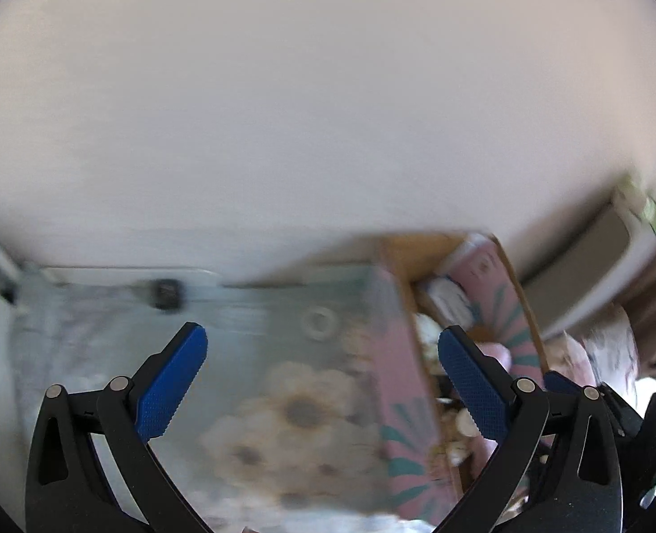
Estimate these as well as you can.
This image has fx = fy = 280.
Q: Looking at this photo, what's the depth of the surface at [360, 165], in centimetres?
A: 21.5 cm.
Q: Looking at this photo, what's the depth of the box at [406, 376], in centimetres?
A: 21.5 cm.
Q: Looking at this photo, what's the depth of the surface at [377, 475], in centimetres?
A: 19.4 cm.
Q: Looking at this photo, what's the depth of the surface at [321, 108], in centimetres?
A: 16.8 cm.
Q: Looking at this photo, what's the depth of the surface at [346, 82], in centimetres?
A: 15.5 cm.
